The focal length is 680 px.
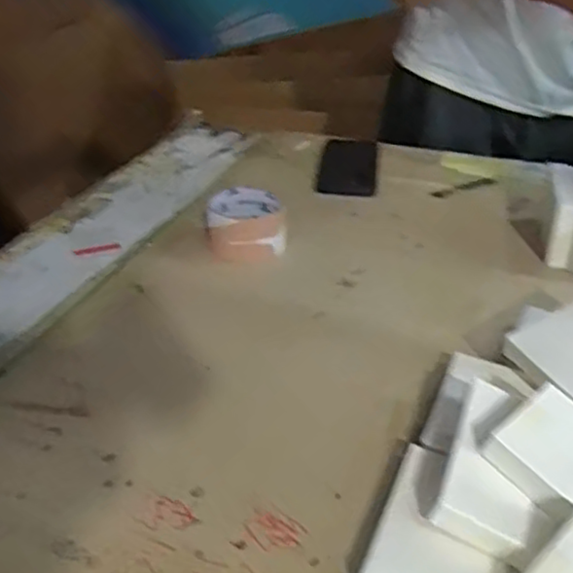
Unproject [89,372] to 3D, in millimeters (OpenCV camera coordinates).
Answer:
(-160, 68, 550)

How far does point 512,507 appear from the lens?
410 millimetres

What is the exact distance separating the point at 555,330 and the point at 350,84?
6.196 feet

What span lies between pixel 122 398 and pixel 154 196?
1.268ft

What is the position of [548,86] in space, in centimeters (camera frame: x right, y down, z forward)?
(42.5, -32.8, 110.3)

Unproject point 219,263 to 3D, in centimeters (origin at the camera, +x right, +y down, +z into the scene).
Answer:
(-7.0, -2.5, 69.8)

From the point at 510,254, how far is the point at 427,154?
270 millimetres

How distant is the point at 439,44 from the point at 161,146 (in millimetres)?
474

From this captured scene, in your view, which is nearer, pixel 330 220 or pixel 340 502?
pixel 340 502

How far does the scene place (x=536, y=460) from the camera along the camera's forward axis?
1.330 feet

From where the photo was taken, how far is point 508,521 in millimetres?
405

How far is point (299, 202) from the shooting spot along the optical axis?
82.3 cm

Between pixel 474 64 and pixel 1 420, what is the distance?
88.4 cm

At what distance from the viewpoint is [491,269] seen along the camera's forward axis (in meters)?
0.704

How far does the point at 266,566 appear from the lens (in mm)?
419

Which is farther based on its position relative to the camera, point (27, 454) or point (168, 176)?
point (168, 176)

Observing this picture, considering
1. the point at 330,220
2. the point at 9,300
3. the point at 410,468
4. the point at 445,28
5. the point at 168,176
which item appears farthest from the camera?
the point at 445,28

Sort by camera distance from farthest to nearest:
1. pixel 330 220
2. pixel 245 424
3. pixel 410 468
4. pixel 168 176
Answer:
pixel 168 176
pixel 330 220
pixel 245 424
pixel 410 468

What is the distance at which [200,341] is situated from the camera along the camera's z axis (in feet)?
1.944

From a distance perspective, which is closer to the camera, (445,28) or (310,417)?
(310,417)

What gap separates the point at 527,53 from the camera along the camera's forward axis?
1.065m

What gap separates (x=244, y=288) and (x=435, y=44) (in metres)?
0.633

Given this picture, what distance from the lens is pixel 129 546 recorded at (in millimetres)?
427
